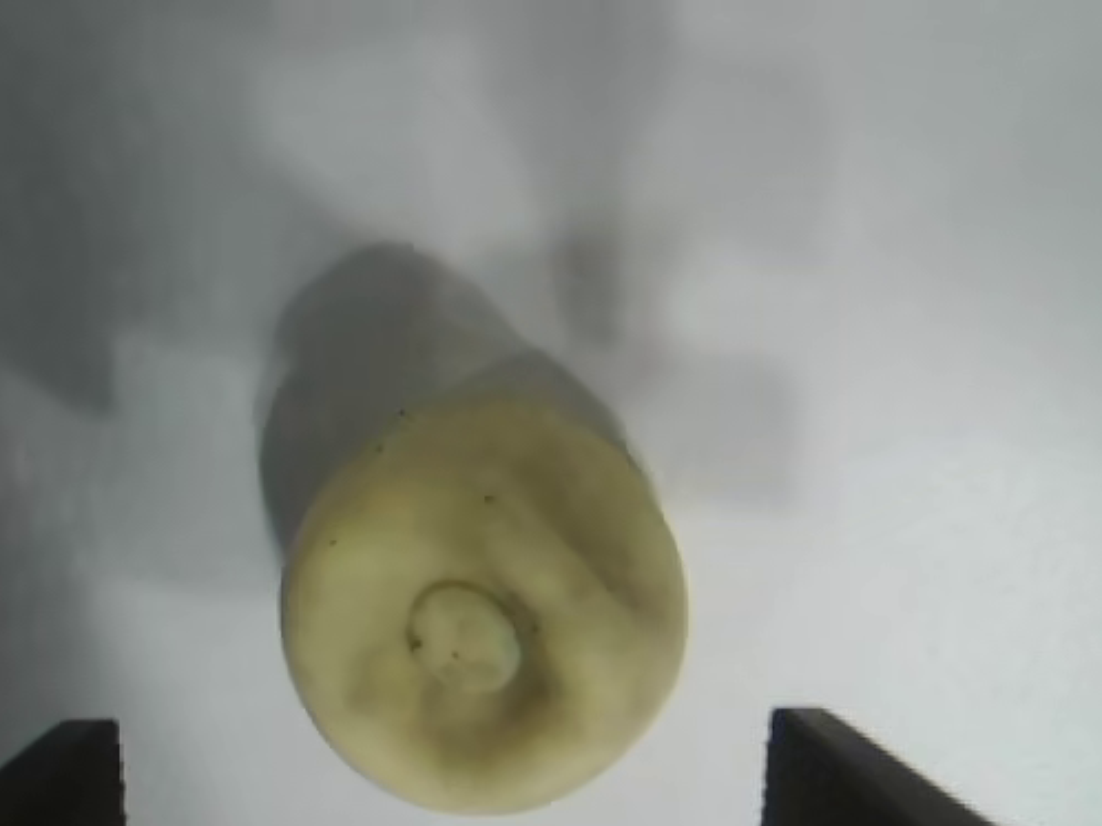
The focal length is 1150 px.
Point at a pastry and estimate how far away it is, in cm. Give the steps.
Pixel: (485, 614)
Endpoints: (339, 753), (633, 459)
Size in pixels = sqrt((633 - 339)**2 + (753 - 459)**2) = 416 px
Actual size ~ 6.1 cm
Distance = focal length * actual size / size in pixels = 1150 * 6.1 / 416 = 16.9 cm
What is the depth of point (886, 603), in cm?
17.8
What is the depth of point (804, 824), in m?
0.107
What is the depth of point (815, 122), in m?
0.155
